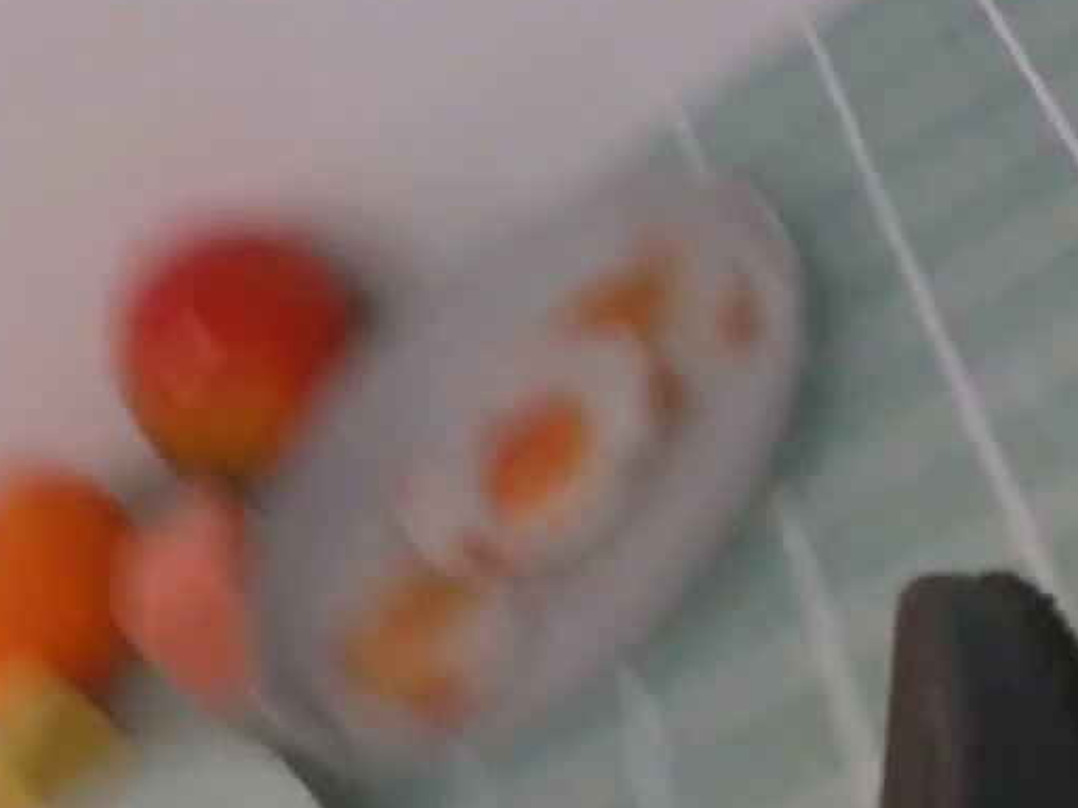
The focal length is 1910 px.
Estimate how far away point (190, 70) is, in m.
0.596
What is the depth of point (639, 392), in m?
0.488
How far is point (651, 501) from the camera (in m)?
0.464
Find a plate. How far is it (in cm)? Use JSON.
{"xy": [599, 604], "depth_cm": 44.5}
